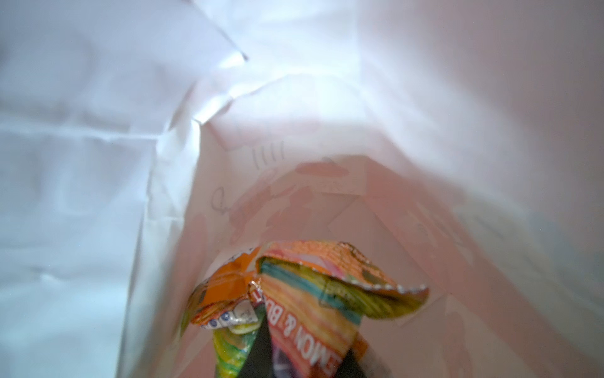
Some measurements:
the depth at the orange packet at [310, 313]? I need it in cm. 6.2 cm.
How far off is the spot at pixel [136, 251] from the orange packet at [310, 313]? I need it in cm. 5.4 cm.
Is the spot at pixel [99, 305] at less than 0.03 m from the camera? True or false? False.
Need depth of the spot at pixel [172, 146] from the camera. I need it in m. 0.063 m.
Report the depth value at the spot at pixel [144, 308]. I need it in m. 0.067 m.
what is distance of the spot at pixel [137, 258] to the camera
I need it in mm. 63 mm.
